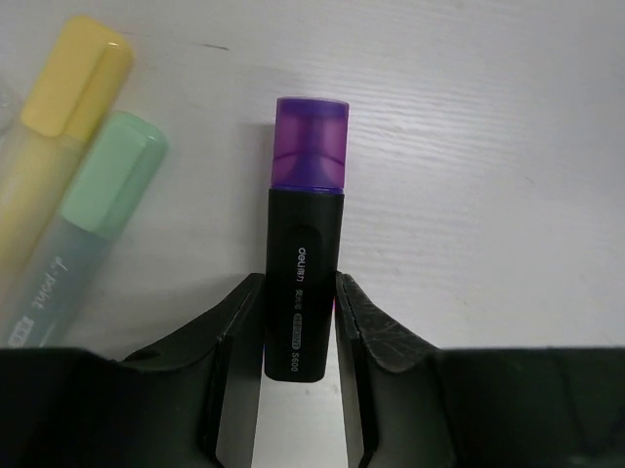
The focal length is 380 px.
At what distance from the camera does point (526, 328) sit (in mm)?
193

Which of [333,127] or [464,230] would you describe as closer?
[333,127]

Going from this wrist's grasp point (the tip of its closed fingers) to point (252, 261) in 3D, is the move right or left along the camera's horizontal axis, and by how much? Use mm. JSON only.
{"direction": "left", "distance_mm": 21}

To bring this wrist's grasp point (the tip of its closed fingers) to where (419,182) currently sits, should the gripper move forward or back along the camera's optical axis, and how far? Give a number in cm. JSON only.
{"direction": "forward", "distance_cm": 2.5}

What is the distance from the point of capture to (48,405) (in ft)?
0.103

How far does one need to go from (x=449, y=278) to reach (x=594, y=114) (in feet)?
0.356

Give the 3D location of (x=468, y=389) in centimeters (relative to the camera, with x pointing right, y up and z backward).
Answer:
(1.3, -1.3, -3.2)

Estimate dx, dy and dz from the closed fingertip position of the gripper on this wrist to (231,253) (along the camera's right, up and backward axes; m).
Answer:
(-0.030, 0.010, -0.015)

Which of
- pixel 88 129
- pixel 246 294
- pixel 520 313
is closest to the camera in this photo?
pixel 246 294

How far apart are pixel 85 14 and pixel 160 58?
0.101 ft

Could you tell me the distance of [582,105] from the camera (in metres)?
0.184

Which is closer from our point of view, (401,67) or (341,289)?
(341,289)

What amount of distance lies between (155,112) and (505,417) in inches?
6.30

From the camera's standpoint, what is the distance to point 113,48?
0.445 feet

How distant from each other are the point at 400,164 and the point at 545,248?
0.286 ft

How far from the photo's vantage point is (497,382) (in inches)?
1.29

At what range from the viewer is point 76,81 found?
0.133 meters

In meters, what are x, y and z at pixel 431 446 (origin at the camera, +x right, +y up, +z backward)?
(0.009, -0.016, -0.029)

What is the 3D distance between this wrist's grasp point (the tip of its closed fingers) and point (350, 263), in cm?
3.3

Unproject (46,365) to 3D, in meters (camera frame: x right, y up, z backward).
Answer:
(-0.024, -0.011, -0.033)

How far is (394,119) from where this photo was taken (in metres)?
0.170

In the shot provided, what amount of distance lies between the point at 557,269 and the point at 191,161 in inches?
7.22

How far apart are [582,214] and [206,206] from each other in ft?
0.601

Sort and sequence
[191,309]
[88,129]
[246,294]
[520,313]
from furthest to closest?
[520,313]
[191,309]
[88,129]
[246,294]

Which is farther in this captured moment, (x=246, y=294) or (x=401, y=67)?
(x=401, y=67)

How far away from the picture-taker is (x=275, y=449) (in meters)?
0.087

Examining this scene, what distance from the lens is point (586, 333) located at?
0.654ft
